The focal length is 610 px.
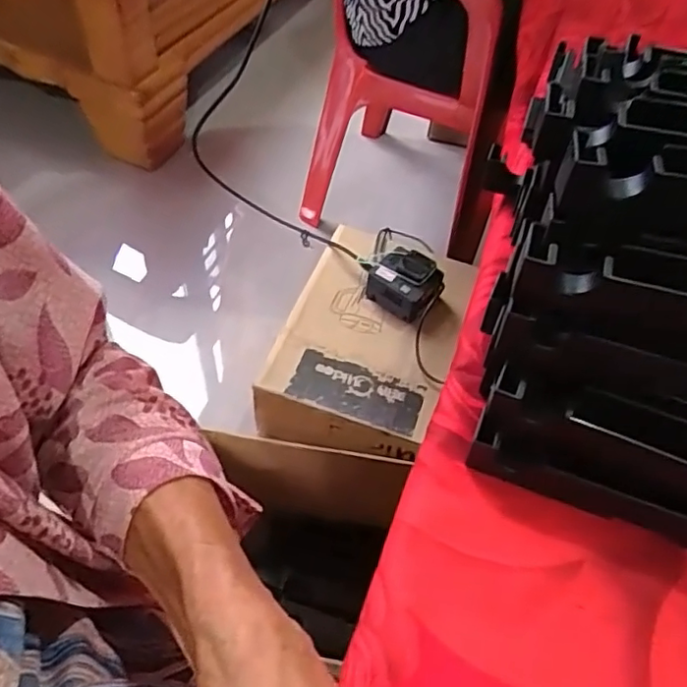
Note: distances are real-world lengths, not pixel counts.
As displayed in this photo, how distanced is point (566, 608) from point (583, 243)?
0.18m

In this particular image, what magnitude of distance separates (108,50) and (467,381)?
1.02 m

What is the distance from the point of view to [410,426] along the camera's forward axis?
0.72 m

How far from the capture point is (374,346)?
2.635 ft

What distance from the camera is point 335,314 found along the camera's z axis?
32.69 inches

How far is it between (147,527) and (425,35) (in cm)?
96.9

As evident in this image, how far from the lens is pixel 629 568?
30.8cm

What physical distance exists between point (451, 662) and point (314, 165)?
108.7 centimetres

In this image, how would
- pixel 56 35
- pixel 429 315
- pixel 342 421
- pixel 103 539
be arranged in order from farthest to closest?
pixel 56 35 → pixel 429 315 → pixel 342 421 → pixel 103 539

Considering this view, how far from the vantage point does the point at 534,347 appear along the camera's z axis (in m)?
0.30

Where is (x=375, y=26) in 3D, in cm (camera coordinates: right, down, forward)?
(5.2, -50.4, 97.3)

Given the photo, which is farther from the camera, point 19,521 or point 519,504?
point 519,504

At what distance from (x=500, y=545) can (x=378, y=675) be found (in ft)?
0.29

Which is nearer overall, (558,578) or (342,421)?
(558,578)

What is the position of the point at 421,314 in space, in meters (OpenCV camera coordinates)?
(0.106, -0.039, 0.834)

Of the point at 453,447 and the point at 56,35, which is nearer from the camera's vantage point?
the point at 453,447

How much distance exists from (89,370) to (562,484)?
251 millimetres

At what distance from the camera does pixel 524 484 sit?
33.5 cm

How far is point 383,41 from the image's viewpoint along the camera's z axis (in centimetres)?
99.3

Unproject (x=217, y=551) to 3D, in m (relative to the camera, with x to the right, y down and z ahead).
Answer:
(-0.048, 0.079, 0.235)

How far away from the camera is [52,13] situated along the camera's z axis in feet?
3.73

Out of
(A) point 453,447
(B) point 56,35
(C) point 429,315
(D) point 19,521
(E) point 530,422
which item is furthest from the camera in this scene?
(B) point 56,35

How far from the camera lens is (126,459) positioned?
279 millimetres
